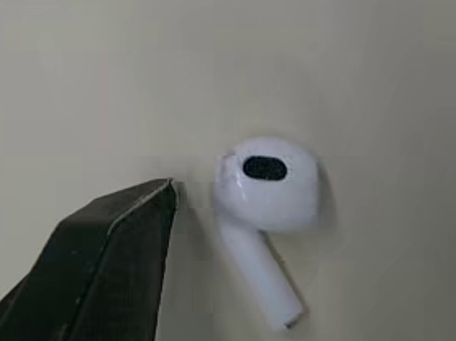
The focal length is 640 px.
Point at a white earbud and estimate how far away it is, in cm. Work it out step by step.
Location: (264, 187)
Edge pixels: (266, 138), (266, 318)
Span in the image = 318 - 138 = 180 px
Actual span ≈ 2.9 cm
Distance from the camera = focal length * actual span / span in the image = 640 * 2.9 / 180 = 10.3 cm
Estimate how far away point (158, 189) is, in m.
0.091
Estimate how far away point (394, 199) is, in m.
0.103
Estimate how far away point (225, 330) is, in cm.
10.3
